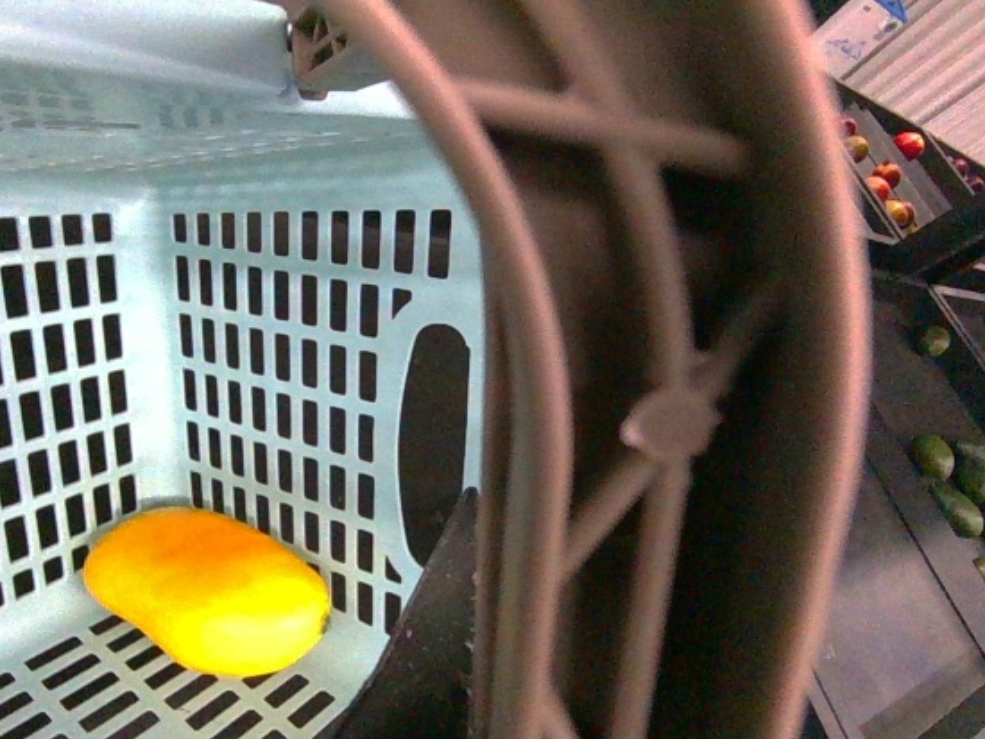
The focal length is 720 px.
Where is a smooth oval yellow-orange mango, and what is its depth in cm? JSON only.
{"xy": [230, 603], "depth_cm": 28.6}
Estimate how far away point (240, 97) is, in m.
0.11
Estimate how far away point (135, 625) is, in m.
0.30
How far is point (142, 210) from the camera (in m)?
0.32
